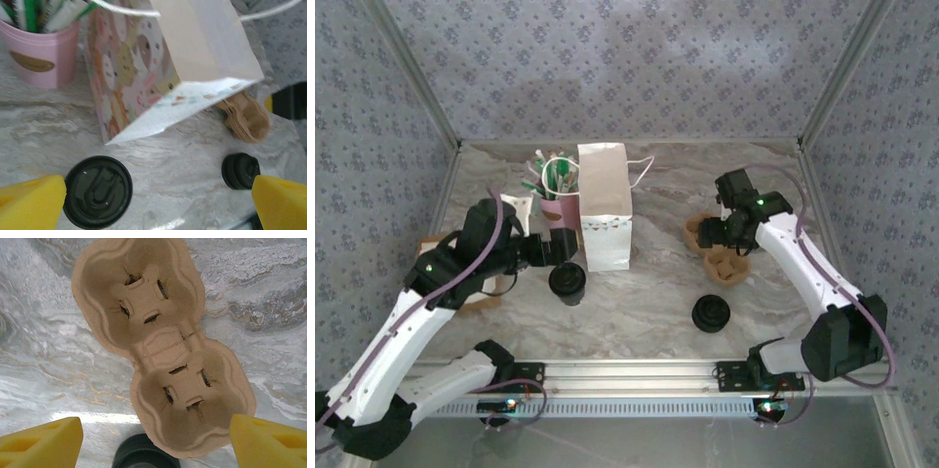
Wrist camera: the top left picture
Q: am I lined up on the bag at column 130, row 81 to within 18 mm
A: no
Q: Forward distance along the gripper's pointing direction, fingertips to the glossy pink tub at column 43, row 57?
A: ~201 mm
Q: Is the tool tip left of the glossy pink tub at column 43, row 57?
A: no
Q: What's the approach distance from the fingertips to the bag at column 130, row 81?
A: ~138 mm
